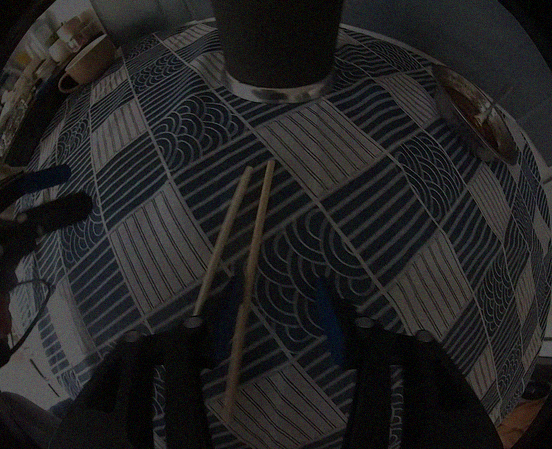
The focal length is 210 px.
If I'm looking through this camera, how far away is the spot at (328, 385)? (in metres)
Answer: About 0.11 m.
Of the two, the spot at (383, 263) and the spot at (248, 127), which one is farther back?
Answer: The spot at (248, 127).
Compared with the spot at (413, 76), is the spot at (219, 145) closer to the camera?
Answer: yes
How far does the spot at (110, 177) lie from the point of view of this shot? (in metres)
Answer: It's about 0.15 m away.
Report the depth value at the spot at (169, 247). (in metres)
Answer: About 0.13 m.
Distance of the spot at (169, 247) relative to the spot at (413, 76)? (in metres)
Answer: approx 0.34 m
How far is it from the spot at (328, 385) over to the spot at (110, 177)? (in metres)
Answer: Roughly 0.25 m.
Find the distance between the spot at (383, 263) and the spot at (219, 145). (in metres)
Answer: About 0.15 m.
